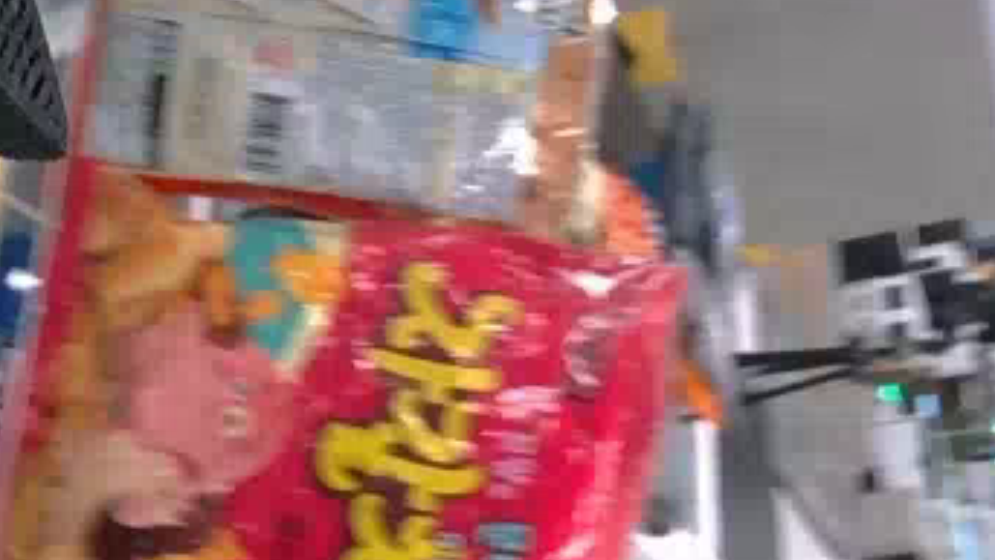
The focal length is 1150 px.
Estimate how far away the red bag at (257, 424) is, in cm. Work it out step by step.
Physical size ≈ 22.8 cm
Opposite edges: (32, 371), (636, 513)
Size in pixels = √((636 − 32)² + (513 − 371)²) = 620 px
Distance = focal length × physical size ÷ size in pixels = 1150 × 22.8 ÷ 620 = 42.3 cm
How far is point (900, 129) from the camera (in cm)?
211.7
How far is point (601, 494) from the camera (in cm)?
39.3
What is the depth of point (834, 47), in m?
1.996
